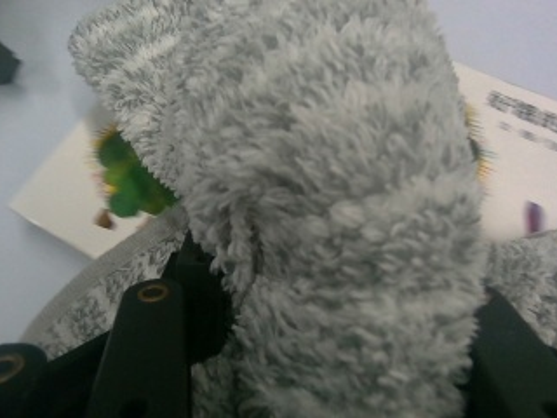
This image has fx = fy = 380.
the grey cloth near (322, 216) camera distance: 6.4 centimeters
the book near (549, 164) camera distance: 14.6 centimeters
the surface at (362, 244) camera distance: 6.2 centimeters
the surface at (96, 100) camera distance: 15.6 centimeters
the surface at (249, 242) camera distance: 7.3 centimeters
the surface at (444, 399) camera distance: 6.0 centimeters
